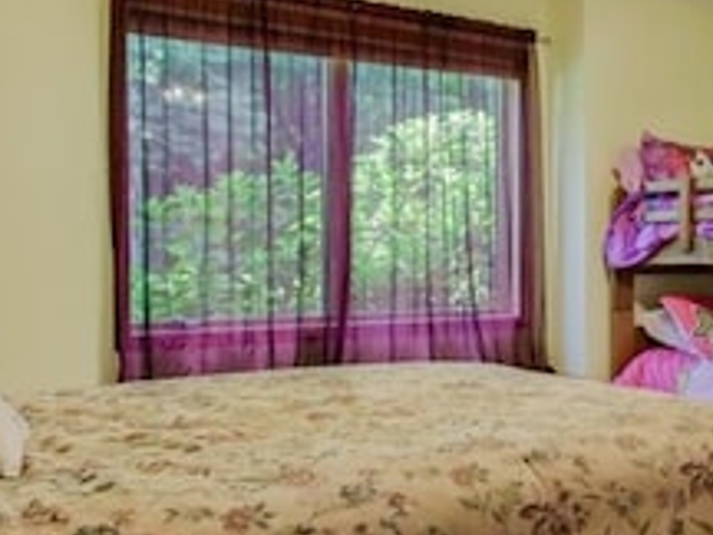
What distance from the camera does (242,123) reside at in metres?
4.09

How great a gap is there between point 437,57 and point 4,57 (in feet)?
5.30

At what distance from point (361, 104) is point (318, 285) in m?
0.75

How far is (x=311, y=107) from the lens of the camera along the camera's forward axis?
4188 mm

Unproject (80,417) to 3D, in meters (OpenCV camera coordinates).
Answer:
(-0.49, 0.29, 2.17)

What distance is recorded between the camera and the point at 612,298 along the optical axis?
4.62 metres

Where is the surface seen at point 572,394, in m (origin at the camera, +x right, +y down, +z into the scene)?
(0.45, 0.26, 2.12)

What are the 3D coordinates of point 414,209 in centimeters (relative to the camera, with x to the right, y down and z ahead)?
(25, -24, 436)

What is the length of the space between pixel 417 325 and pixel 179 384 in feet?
6.24

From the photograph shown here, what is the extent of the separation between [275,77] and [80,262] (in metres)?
1.00

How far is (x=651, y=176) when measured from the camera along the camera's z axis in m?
4.53

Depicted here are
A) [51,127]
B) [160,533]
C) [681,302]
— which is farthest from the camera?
[681,302]

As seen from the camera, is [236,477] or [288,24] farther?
[288,24]

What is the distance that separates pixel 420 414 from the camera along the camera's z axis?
200cm

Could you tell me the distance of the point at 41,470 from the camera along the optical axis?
166 centimetres

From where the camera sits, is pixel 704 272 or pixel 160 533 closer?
pixel 160 533

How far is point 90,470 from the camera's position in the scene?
5.35 feet

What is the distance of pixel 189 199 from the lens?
158 inches

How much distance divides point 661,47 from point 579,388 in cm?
303

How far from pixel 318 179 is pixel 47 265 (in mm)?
1028

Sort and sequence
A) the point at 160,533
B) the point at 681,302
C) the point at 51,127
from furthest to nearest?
the point at 681,302
the point at 51,127
the point at 160,533

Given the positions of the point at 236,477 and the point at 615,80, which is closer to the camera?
the point at 236,477

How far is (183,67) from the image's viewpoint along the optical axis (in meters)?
4.03
